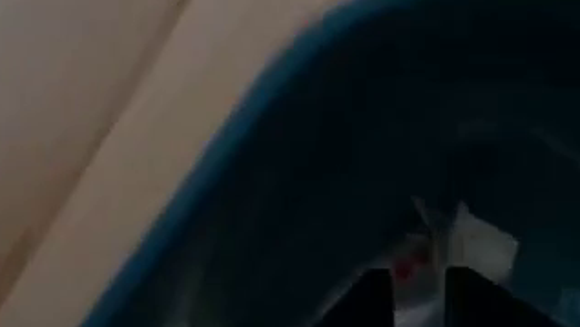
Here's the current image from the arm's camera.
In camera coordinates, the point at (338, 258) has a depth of 5.5 in.
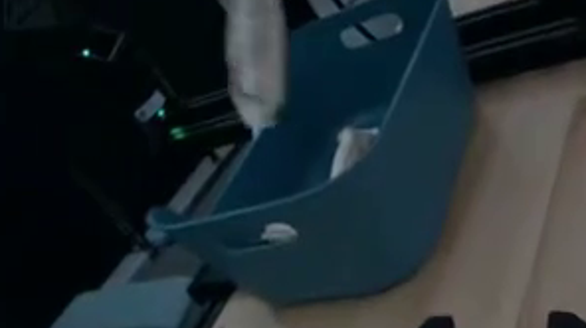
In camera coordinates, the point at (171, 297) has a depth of 34.3 in.
